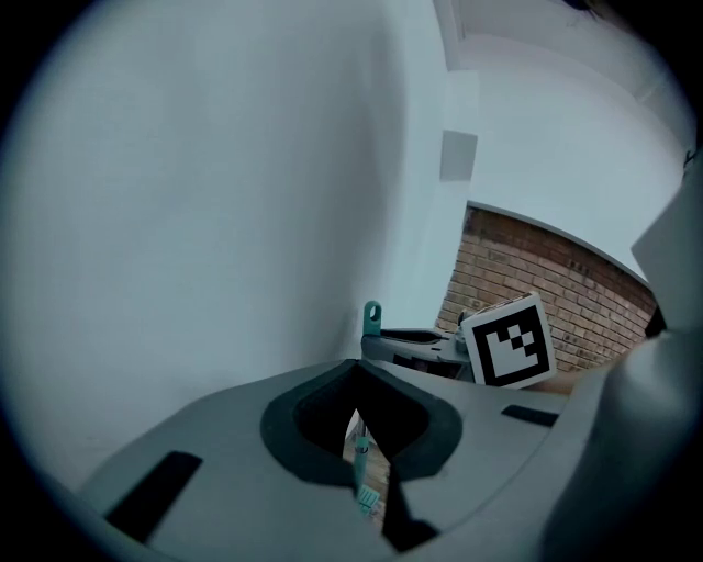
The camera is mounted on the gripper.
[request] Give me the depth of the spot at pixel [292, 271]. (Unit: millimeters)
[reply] Somewhere near 99 mm.
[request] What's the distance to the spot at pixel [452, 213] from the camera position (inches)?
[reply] Its depth is about 26.2 in.
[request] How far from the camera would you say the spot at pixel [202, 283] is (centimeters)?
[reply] It's roughly 5.5 cm from the lens.
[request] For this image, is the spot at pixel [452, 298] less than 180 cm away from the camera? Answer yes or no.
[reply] yes
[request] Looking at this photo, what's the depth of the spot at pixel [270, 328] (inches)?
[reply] It's roughly 3.8 in from the lens.
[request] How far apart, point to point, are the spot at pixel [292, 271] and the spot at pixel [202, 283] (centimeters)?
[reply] Roughly 5.1 cm in a straight line.
